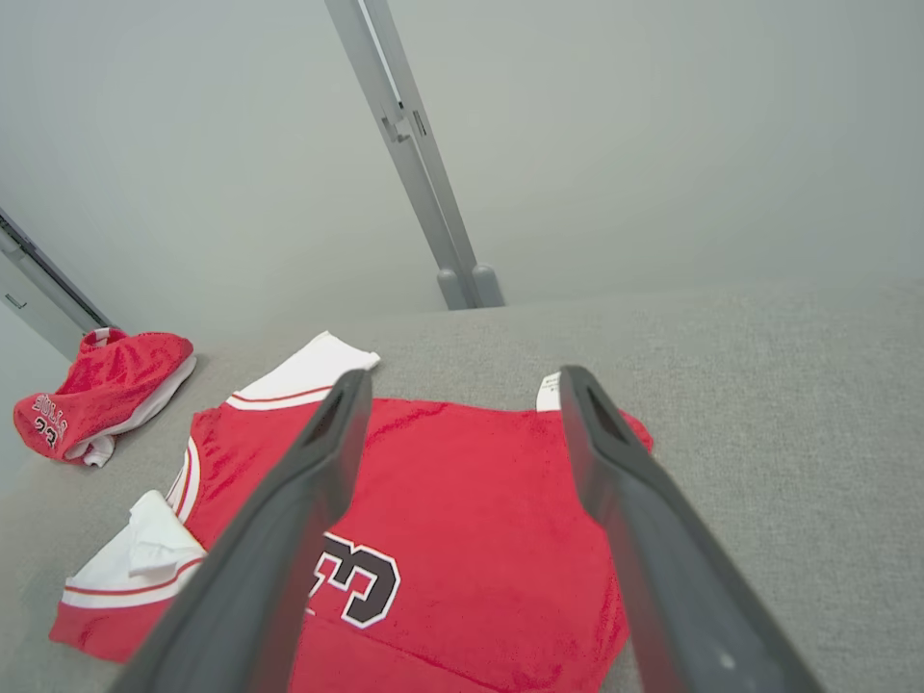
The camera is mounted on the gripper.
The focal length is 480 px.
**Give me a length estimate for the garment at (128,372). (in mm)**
Maybe 196 mm.

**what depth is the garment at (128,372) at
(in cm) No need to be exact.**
Depth: 55 cm.

